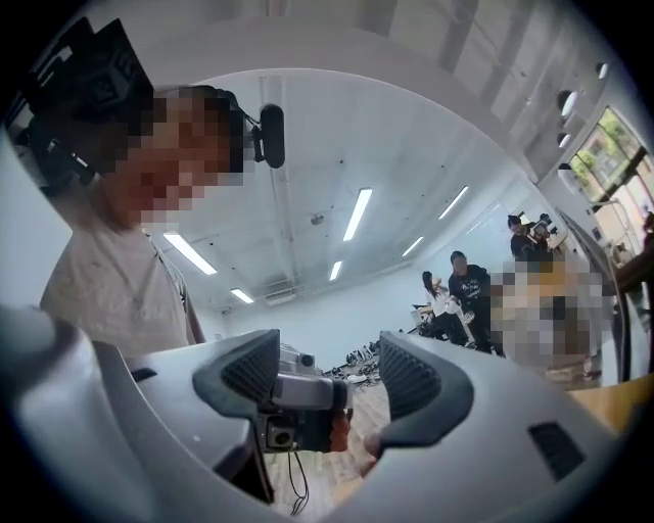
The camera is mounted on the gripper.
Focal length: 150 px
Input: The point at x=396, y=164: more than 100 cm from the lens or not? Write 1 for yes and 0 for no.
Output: 1
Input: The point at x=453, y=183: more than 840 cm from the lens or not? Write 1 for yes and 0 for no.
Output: 0
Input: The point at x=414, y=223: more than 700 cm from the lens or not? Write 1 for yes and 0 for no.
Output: 0
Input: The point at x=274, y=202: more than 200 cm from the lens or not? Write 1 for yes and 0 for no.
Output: 1
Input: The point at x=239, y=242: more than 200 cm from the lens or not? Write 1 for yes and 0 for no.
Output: 1
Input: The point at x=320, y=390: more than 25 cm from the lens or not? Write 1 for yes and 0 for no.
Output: 0
